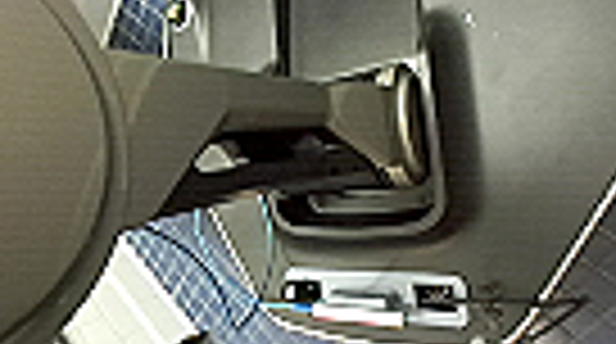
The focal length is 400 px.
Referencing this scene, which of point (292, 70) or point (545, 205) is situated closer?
point (545, 205)

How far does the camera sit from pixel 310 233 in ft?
1.55

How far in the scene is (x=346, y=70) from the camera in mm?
510

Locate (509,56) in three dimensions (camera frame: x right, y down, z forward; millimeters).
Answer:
(188, -108, 390)

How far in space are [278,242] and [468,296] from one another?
9.35 inches

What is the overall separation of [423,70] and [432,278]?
215mm

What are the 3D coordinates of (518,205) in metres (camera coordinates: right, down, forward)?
(0.197, 0.032, 0.389)

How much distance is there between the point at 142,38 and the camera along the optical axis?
109.6cm

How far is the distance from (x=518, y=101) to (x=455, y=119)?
0.06m

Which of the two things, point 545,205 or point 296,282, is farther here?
point 296,282

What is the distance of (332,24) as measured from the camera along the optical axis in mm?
528

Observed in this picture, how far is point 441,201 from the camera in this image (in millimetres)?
402

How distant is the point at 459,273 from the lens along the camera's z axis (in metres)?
0.42

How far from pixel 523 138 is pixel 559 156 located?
3.3 cm

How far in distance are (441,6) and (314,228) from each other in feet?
0.90

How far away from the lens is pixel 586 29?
0.36 meters

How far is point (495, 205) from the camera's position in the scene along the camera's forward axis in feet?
1.31

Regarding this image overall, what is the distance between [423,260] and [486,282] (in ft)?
0.21

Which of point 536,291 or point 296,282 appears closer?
point 536,291

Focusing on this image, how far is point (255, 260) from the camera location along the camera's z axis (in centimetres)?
55.7

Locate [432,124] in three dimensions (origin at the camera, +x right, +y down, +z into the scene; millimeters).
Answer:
(119, -46, 395)
